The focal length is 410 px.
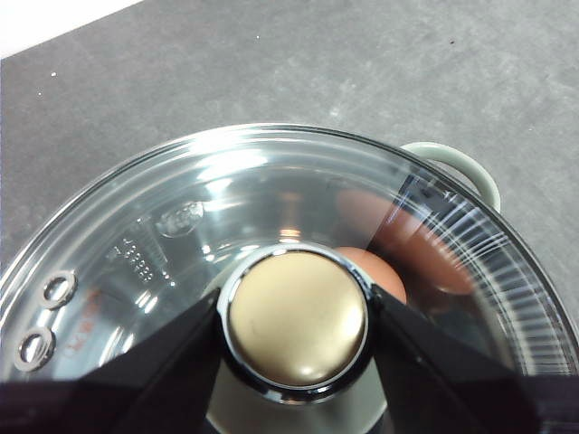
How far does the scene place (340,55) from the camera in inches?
17.89

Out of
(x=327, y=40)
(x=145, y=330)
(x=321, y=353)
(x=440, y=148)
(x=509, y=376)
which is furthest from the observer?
(x=327, y=40)

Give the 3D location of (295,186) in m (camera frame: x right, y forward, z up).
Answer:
(0.000, 0.230, 0.017)

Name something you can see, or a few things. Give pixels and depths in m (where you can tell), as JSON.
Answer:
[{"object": "brown-orange egg", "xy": [380, 270], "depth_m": 0.232}, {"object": "glass lid", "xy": [182, 199]}]

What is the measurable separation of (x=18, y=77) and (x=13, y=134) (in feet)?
0.253

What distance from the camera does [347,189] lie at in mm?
228

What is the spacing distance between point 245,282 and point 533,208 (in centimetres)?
34.1

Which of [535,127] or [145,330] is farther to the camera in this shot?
[535,127]

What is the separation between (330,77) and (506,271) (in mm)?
307

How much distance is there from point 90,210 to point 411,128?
0.309m

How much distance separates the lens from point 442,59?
45.8cm

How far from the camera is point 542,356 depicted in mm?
176

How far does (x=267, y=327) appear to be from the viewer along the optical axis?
105mm

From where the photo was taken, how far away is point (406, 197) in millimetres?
220

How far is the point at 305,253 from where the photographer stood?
117 mm

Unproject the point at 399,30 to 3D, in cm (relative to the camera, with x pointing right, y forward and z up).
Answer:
(12.0, 48.1, 21.8)

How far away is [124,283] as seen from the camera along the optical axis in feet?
0.689

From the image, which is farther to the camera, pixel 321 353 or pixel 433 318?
pixel 433 318
